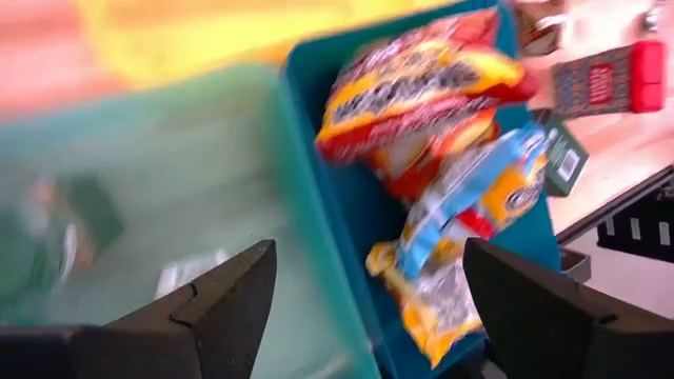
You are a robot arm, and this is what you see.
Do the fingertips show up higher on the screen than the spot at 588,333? Yes
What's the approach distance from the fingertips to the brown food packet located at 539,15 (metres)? 0.268 m
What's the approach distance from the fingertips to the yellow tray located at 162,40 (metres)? 0.148 m
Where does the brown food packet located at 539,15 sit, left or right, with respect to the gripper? Right
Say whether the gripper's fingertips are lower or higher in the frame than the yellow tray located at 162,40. Lower
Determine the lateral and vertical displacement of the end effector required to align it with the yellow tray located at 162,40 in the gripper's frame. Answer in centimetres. Left by 12.8 cm / up by 7.4 cm
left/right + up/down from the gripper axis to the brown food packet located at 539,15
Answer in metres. Right by 0.181 m / up by 0.105 m
